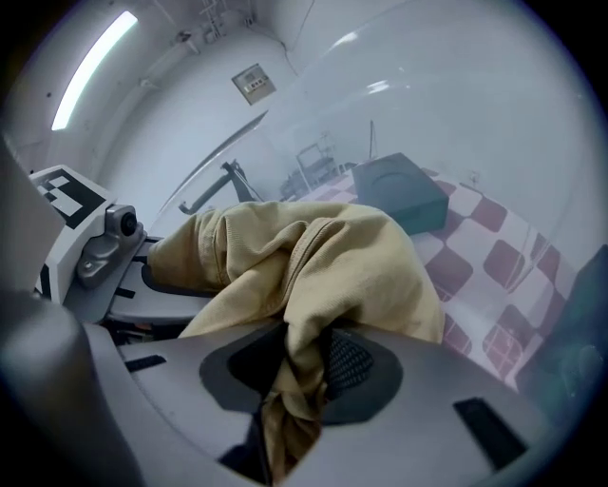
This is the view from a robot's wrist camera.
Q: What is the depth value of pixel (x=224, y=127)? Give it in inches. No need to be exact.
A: 62 inches
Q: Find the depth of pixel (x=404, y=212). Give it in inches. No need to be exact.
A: 8 inches
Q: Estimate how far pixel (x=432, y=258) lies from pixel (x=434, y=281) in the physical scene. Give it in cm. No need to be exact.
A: 4 centimeters
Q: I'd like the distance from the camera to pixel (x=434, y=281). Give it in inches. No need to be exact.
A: 7 inches
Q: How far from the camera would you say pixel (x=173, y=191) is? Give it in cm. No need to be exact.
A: 188 centimeters
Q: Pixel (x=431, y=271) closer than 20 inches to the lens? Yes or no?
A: yes
